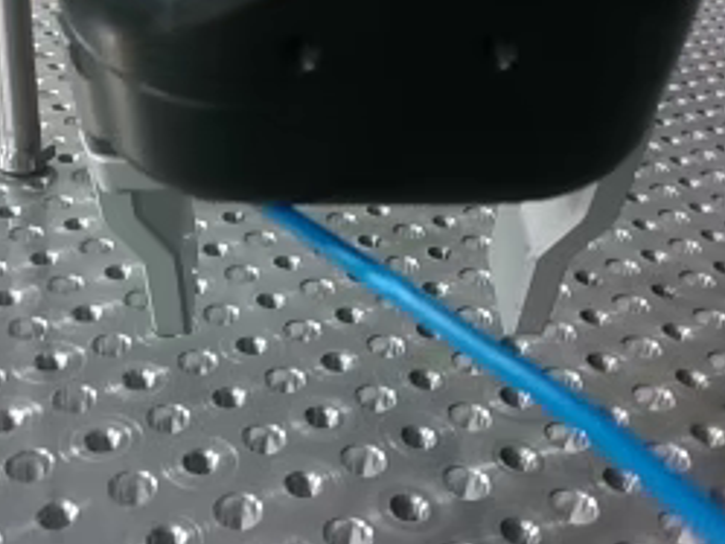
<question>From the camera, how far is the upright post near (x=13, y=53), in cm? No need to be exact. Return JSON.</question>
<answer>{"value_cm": 24}</answer>
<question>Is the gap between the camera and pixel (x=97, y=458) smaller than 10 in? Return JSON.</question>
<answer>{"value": true}</answer>
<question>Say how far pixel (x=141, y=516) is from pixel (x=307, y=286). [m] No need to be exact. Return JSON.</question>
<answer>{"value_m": 0.09}</answer>
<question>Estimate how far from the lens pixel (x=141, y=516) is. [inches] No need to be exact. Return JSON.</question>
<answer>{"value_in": 6}</answer>
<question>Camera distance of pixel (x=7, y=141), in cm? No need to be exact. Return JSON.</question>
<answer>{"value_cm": 26}</answer>
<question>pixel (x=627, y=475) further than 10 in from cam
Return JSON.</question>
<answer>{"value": false}</answer>
